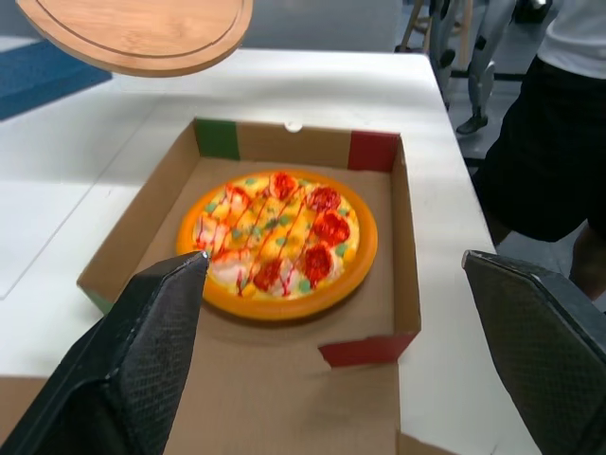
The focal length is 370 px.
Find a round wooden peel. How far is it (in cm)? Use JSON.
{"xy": [150, 38], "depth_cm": 31.2}
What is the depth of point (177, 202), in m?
0.363
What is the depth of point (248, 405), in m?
0.231
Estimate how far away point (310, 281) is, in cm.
27.5
